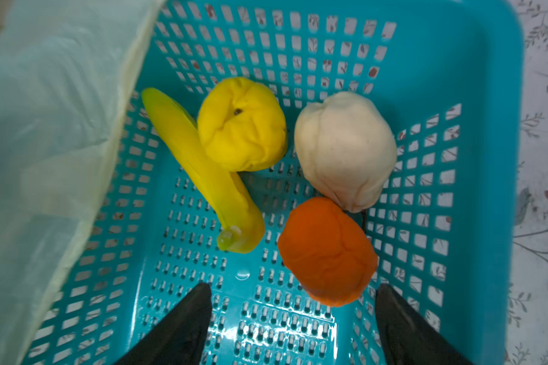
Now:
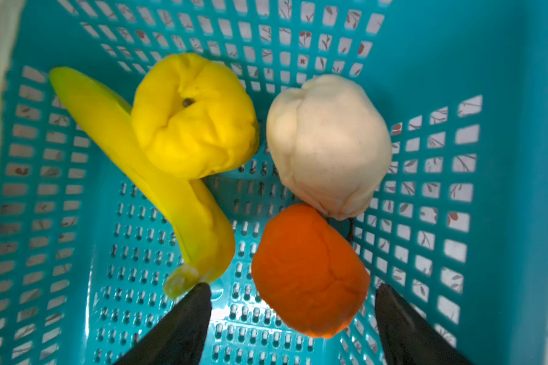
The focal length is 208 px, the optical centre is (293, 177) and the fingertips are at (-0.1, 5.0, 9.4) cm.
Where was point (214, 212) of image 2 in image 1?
[249, 201]
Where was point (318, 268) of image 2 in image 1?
[332, 238]
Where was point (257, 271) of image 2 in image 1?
[283, 243]
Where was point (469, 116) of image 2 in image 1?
[453, 118]
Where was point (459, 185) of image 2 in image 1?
[446, 172]
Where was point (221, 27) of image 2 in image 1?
[265, 58]
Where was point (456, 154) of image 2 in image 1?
[444, 149]
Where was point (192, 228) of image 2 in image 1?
[231, 210]
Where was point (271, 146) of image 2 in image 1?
[297, 146]
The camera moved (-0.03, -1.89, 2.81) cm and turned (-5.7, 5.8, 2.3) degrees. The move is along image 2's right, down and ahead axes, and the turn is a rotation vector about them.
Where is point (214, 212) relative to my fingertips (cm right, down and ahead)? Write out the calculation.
Same point in image 1: (249, 201)
Lens distortion: small
With the camera's turn undone = (249, 201) rotated by (5.7, -5.8, -2.3) degrees = (227, 183)
Disparity in y = 183 - 212 = -29 px
Pixels from centre = 183 - 177 = 6 px
Depth = (focal length · move down - pixels from centre · move ahead) / disparity = (208 · (-1.89) - 6 · 2.81) / (-29) = (-393.12 - 16.86) / (-29) = -409.98 / (-29) = 14.1 cm
Right of the camera ≈ -5.4 cm
Down from the camera ≈ 2.2 cm
Offset = (right, down, depth) - fingertips = (-5.4, 2.2, 14.1) - (-0.1, 5.0, 9.4) = (-5.3, -2.8, 4.7) cm
Between the fingers? no
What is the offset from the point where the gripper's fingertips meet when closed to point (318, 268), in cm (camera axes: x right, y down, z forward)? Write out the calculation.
Same point in image 1: (332, 238)
Lens distortion: small
With the camera's turn undone = (332, 238) rotated by (5.7, -5.8, -2.3) degrees = (312, 214)
Disparity in y = 214 - 268 = -54 px
Pixels from centre = 214 - 177 = 37 px
Depth = (focal length · move down - pixels from centre · move ahead) / disparity = (208 · (-1.89) - 37 · 2.81) / (-54) = (-393.12 - 103.97) / (-54) = -497.09 / (-54) = 9.2 cm
Right of the camera ≈ 1.1 cm
Down from the camera ≈ 3.8 cm
Offset = (right, down, depth) - fingertips = (1.1, 3.8, 9.2) - (-0.1, 5.0, 9.4) = (1.2, -1.2, -0.2) cm
Between the fingers? maybe
